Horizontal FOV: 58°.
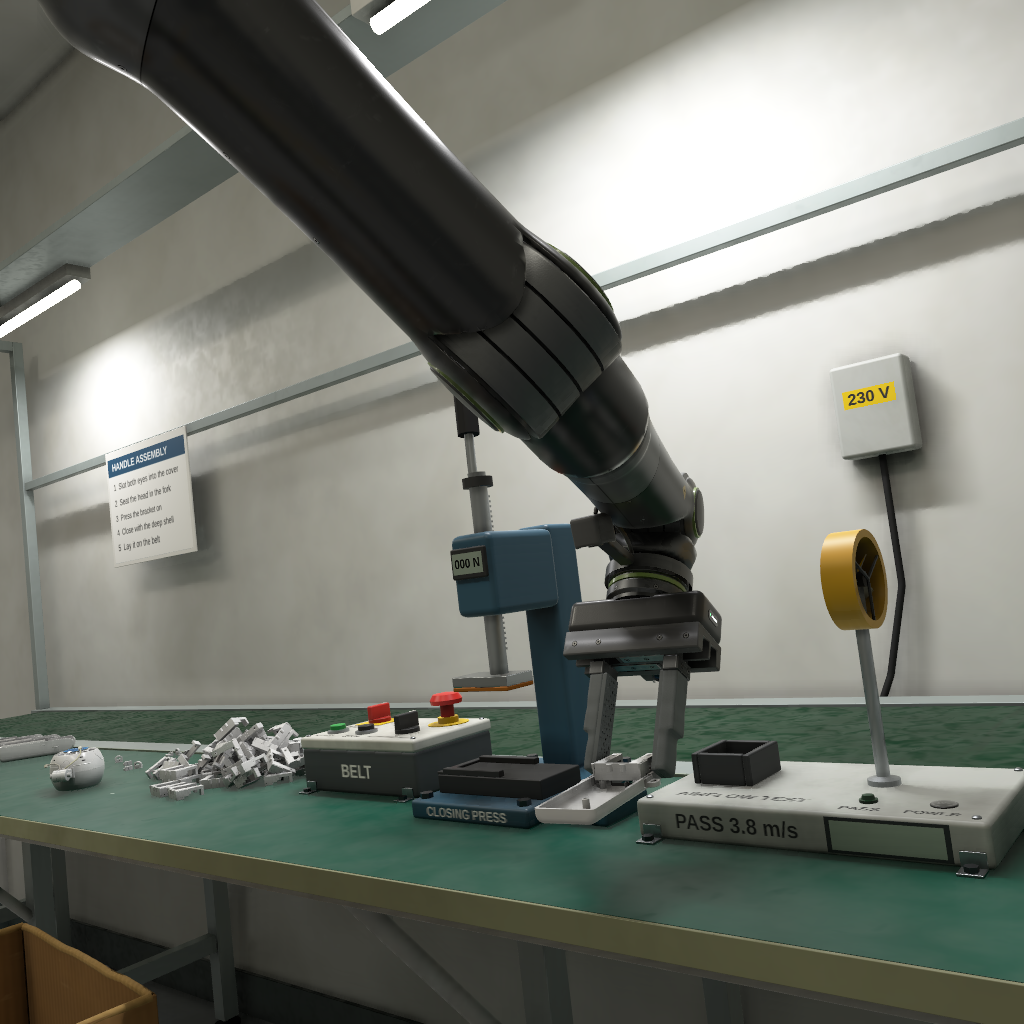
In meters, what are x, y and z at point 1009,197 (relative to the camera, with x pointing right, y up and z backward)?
(0.638, 0.403, -1.174)

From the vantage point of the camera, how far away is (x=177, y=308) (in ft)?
7.887

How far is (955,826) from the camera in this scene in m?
0.583

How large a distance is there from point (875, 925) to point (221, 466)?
80.04 inches

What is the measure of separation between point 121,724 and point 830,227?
70.55 inches

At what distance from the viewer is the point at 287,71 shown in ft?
1.356

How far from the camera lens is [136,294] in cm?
253.4

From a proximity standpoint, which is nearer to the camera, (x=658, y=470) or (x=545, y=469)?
(x=658, y=470)

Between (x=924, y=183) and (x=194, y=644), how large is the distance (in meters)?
1.954

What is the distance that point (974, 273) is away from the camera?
1201mm

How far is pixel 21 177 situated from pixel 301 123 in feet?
10.169

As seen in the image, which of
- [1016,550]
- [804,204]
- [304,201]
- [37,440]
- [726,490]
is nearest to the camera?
[304,201]

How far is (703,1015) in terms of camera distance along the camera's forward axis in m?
1.463

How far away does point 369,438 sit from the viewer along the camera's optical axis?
6.371 ft

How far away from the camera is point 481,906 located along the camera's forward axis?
2.091ft

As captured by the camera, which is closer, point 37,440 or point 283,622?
point 283,622

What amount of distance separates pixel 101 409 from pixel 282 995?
5.442 ft

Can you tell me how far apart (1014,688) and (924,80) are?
81.7cm

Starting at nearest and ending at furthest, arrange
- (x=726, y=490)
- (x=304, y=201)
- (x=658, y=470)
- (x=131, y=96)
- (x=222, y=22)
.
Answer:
(x=222, y=22) < (x=304, y=201) < (x=658, y=470) < (x=726, y=490) < (x=131, y=96)

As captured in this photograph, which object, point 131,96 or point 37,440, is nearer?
point 131,96

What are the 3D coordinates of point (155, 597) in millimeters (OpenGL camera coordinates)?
(-970, -233, -2491)

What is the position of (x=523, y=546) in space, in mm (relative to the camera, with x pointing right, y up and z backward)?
(11, -34, -901)

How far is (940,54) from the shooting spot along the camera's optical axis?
122.4cm
